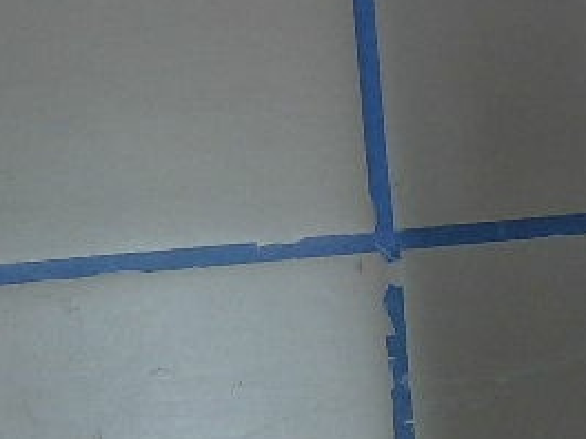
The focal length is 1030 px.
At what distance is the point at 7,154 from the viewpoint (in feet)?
1.655

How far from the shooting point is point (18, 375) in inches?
20.24

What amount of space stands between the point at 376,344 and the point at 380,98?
0.393ft

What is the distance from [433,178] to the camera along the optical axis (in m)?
0.494

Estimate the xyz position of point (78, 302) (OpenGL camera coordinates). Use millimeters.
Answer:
(-105, -41, -509)

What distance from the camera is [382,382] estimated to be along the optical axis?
19.86 inches

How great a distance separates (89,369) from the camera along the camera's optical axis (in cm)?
51.2

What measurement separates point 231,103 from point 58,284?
0.124 meters

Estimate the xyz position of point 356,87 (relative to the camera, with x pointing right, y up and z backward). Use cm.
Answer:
(3.0, 6.3, -49.2)

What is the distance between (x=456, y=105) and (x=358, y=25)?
0.196 feet

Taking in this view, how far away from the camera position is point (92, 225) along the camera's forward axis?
50.5cm

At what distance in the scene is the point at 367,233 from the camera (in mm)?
498

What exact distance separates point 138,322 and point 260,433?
0.082 m

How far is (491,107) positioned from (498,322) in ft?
0.342

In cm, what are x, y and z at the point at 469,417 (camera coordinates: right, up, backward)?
(8.7, -9.8, -50.4)

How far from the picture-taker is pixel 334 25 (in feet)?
1.608

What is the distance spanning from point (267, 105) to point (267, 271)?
8.0 centimetres

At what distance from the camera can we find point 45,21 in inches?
19.59
